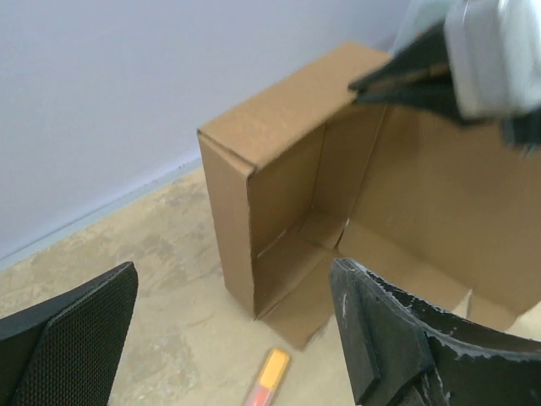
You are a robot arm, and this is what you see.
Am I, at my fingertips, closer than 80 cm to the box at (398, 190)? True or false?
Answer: true
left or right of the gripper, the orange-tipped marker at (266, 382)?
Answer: Confirmed: right.
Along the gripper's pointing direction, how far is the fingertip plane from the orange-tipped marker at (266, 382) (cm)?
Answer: Around 4 cm forward.
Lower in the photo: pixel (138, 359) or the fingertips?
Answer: In the photo, pixel (138, 359) appears lower than the fingertips.
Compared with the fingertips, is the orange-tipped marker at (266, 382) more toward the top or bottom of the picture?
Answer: The orange-tipped marker at (266, 382) is closer to the bottom edge than the fingertips.
